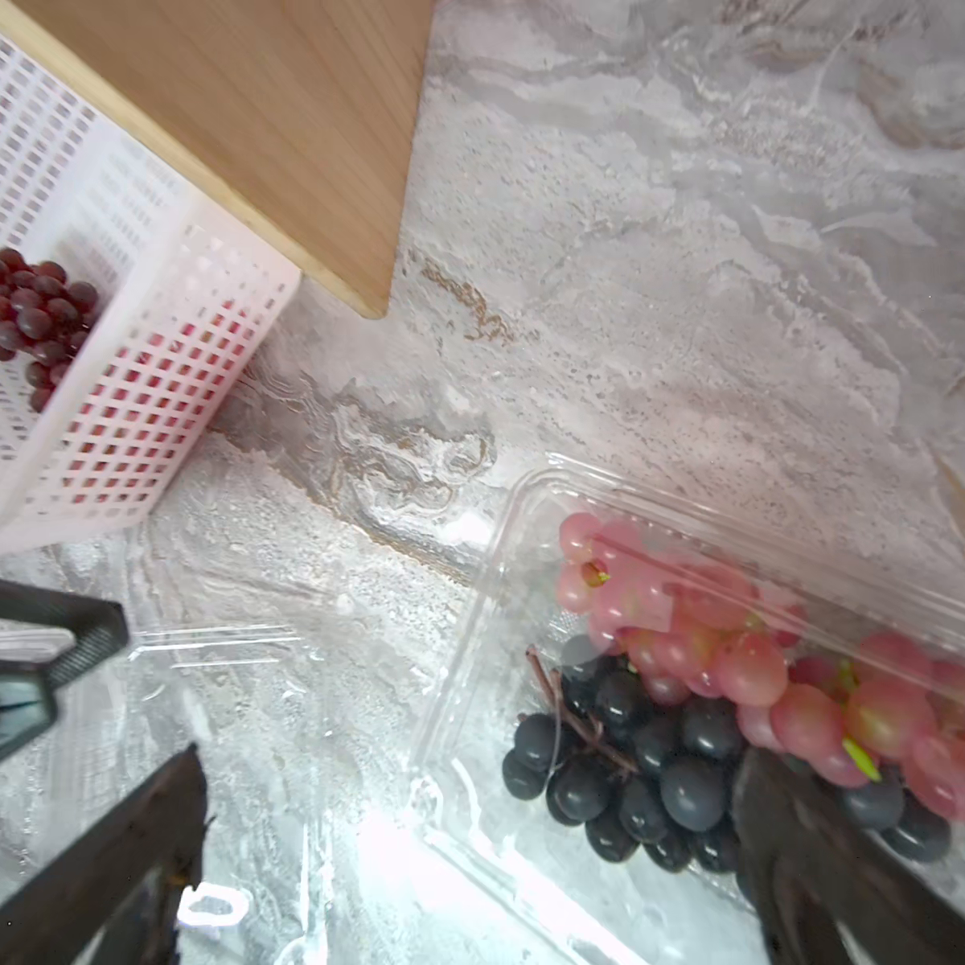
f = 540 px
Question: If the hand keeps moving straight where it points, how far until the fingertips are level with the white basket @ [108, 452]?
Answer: 7.6 inches

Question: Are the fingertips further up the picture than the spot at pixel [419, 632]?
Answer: no

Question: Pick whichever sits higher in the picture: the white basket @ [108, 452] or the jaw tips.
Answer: the white basket @ [108, 452]

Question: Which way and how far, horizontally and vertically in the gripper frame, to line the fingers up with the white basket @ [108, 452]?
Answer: 7.4 inches to the left, 1.2 inches down

